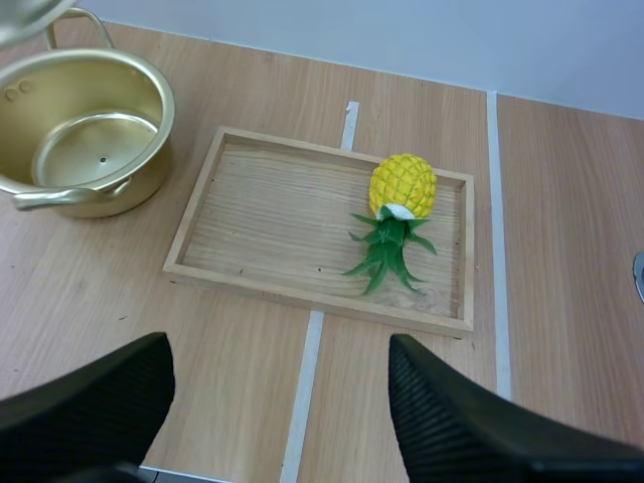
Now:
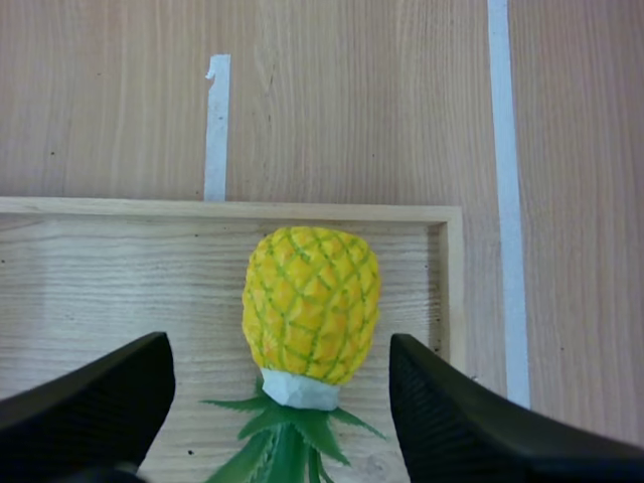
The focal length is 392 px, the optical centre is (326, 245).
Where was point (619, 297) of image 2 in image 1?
[553, 241]
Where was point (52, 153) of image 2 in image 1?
[262, 126]
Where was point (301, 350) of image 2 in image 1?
[405, 192]
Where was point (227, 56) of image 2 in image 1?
[358, 103]
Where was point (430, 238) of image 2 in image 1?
[455, 193]
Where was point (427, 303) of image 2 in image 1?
[452, 221]
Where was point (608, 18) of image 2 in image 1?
[543, 122]
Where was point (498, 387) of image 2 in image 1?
[489, 273]
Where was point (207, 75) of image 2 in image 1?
[347, 108]
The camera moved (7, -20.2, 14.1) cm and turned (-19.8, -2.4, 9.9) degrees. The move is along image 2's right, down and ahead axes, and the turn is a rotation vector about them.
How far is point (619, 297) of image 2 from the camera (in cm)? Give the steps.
Same point in image 1: (553, 241)
Lens distortion: small
Without the rotation = (553, 241) rotated by (19.8, 2.4, -9.9) degrees = (580, 51)
Parallax in y = 51 − 297 = -246 px
Pixels from centre = 51 − 245 = -194 px
Depth = (focal length × move down − pixels from centre × move ahead) ÷ parallax = (392 × (-20.2) − (-194) × 14.1) ÷ (-246) = (-7918.4 − (-2735.4)) ÷ (-246) = -5183 ÷ (-246) = 21.1 cm
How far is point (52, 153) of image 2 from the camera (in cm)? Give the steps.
Same point in image 1: (262, 126)
Lens distortion: small
Without the rotation = (262, 126) rotated by (19.8, 2.4, -9.9) degrees = (233, -29)
Parallax in y = -29 − 153 = -182 px
Pixels from centre = -29 − 245 = -274 px
Depth = (focal length × move down − pixels from centre × move ahead) ÷ parallax = (392 × (-20.2) − (-274) × 14.1) ÷ (-182) = (-7918.4 − (-3863.4)) ÷ (-182) = -4055 ÷ (-182) = 22.3 cm
